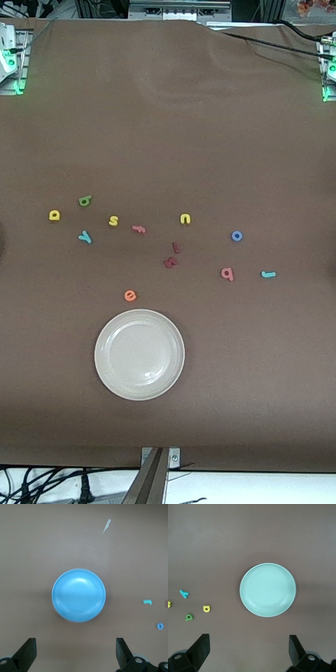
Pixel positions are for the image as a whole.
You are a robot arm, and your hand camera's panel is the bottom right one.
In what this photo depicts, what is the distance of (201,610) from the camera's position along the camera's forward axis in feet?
1.767

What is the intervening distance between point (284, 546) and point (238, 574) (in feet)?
0.618

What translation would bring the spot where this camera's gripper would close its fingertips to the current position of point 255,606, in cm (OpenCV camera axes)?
(1.3, 1.0, 34.7)

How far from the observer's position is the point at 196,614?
1.784 feet

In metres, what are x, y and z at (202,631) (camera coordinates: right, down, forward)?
(-0.203, 0.176, 0.561)

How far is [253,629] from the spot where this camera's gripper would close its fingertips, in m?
0.396

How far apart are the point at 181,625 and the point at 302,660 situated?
0.570 meters

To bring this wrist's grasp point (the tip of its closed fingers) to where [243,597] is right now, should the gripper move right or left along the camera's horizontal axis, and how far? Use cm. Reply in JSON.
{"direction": "left", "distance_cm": 2.9}

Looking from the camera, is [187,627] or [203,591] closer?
[203,591]

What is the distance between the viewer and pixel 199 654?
0.127 m

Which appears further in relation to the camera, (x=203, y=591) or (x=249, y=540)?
(x=203, y=591)

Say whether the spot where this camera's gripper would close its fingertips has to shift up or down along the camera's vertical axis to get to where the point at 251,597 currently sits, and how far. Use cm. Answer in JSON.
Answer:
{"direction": "up", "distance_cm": 2.7}

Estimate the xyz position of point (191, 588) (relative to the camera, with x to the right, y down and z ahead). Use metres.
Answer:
(-0.226, 0.003, 0.519)

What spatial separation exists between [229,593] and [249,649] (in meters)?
0.253

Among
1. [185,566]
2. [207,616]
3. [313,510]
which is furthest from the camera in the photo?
[207,616]

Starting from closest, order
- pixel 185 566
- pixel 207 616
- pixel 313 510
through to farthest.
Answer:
pixel 313 510, pixel 185 566, pixel 207 616

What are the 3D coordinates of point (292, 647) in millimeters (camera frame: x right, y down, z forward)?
(40, 58, 131)

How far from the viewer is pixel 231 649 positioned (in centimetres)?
57.4

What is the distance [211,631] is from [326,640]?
470mm

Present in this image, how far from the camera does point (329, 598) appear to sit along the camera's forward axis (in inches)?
19.52

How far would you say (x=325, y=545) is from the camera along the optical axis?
1.488 ft

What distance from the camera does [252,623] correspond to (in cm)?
53.9

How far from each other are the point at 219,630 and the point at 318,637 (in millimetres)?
404

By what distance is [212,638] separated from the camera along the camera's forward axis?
22.30 inches

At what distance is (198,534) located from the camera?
0.471 m

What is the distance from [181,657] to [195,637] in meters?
0.517
